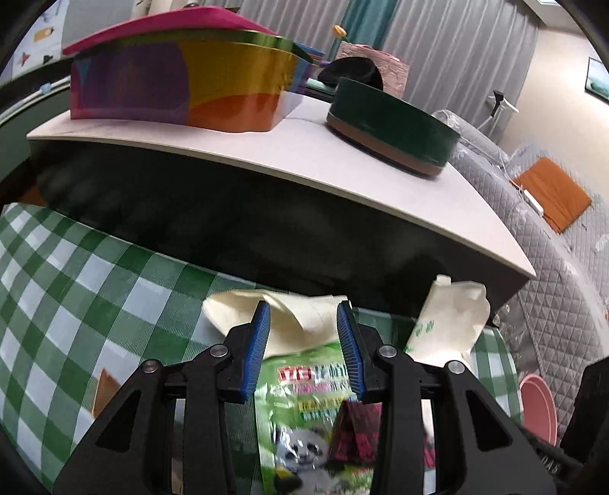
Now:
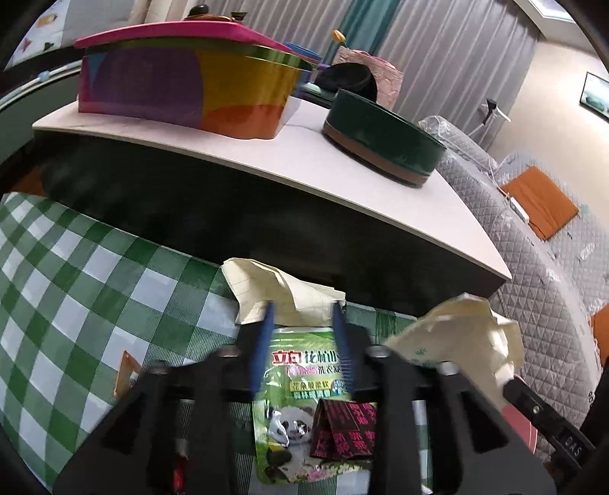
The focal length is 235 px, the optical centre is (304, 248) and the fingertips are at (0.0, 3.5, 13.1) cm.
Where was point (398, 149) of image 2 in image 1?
[408, 138]
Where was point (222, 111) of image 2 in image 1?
[211, 104]
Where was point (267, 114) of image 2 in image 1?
[260, 104]
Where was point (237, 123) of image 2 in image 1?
[229, 116]
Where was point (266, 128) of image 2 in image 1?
[260, 120]
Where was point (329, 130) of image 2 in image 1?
[333, 121]
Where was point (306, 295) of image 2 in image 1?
[310, 310]
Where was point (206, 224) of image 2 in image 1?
[201, 227]
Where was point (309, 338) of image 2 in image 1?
[319, 351]
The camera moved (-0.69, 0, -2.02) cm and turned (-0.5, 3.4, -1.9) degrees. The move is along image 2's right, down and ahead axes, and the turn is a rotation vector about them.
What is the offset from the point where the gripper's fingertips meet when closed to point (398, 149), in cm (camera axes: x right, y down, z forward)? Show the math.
Same point in image 1: (408, 138)
Lens distortion: too large to triangulate
Depth ≈ 19.5 cm
Right of the camera ≈ 8.9 cm
Down from the camera ≈ -9.3 cm
Offset = (right, down, depth) - fingertips = (8.9, -9.3, 19.5) - (0.0, 3.5, 13.1) = (8.9, -12.8, 6.4) cm
Between the fingers? no
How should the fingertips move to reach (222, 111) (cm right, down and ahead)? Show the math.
Same point in image 1: (211, 104)
Lens distortion: too large to triangulate
Depth ≈ 14.3 cm
Right of the camera ≈ -6.0 cm
Down from the camera ≈ -10.0 cm
Offset = (right, down, depth) - fingertips = (-6.0, -10.0, 14.3) - (0.0, 3.5, 13.1) = (-6.0, -13.5, 1.2) cm
Between the fingers? no
